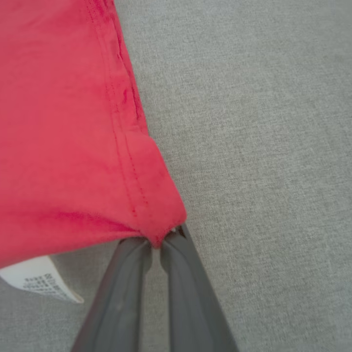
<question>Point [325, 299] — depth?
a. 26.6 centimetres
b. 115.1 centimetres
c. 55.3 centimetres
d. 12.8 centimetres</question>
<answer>d</answer>
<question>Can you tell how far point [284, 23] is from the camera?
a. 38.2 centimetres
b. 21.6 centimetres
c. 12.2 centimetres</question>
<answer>b</answer>
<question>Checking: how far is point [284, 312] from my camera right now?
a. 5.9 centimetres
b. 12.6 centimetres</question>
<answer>b</answer>
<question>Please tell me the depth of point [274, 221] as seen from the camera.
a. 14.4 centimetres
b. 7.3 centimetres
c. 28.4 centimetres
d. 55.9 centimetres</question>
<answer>a</answer>
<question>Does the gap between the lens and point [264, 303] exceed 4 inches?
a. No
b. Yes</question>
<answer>b</answer>
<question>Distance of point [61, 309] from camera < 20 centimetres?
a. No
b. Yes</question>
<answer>b</answer>
